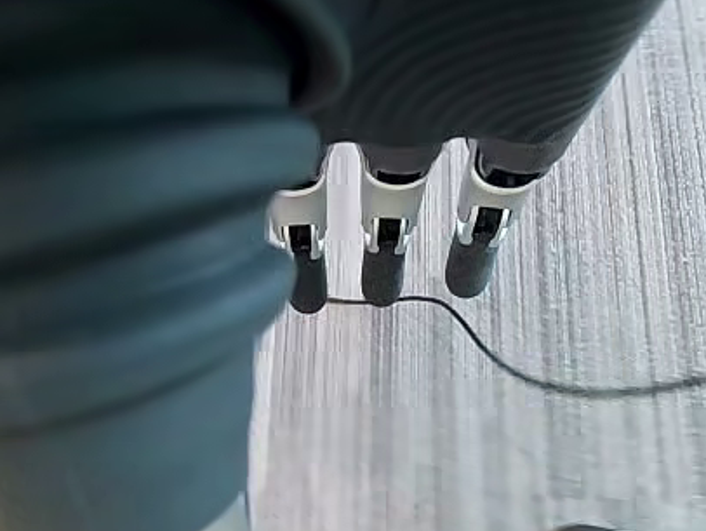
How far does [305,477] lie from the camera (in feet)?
1.996

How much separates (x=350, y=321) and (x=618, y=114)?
386 millimetres

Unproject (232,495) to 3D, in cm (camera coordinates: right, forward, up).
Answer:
(-1.5, 6.0, -2.8)

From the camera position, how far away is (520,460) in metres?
0.528

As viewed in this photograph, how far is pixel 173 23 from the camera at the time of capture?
0.147 ft

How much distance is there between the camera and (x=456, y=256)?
0.180 metres

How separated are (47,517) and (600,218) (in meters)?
0.625

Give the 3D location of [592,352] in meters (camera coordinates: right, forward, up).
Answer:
(0.249, 0.543, -0.091)

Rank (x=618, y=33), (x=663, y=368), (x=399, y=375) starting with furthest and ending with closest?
(x=399, y=375)
(x=663, y=368)
(x=618, y=33)

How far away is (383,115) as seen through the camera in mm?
79

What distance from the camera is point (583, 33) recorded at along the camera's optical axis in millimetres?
70

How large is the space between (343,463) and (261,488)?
0.380 ft

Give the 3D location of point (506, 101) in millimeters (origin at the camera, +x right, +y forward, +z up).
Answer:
(22, 80, 23)

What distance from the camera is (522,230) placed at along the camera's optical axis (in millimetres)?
620

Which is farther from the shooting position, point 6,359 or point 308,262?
point 308,262

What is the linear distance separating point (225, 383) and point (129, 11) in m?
0.035

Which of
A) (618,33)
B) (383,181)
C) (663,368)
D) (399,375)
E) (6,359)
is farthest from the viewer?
(399,375)

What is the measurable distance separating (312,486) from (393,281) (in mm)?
487

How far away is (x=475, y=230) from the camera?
16.0 centimetres

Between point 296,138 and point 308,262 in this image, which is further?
point 308,262

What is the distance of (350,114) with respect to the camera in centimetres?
7.8

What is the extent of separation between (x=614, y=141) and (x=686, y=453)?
1.124 feet

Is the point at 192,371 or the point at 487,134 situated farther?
the point at 487,134
